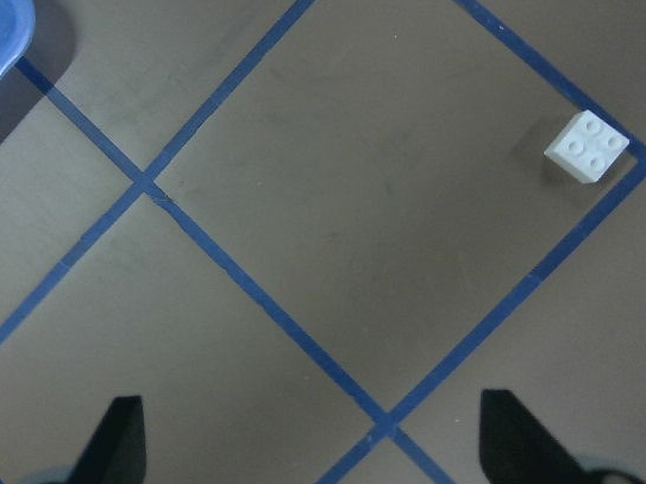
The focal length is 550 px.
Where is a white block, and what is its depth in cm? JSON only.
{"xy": [587, 148], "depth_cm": 33.5}
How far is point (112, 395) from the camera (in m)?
0.398
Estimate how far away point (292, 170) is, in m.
0.381
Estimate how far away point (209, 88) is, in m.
0.390
